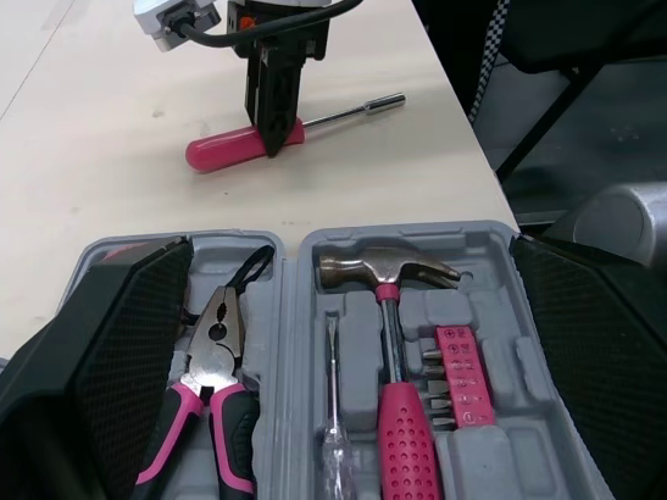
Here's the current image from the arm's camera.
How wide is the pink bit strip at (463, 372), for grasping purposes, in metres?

Approx. 0.017 m.

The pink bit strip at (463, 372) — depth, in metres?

Approx. 0.211 m.

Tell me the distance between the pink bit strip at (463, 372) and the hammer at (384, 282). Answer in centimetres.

Approx. 5.8 cm.

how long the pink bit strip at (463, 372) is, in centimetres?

Approx. 4.4 cm.

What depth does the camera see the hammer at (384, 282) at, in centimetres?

Approx. 24.7 cm.

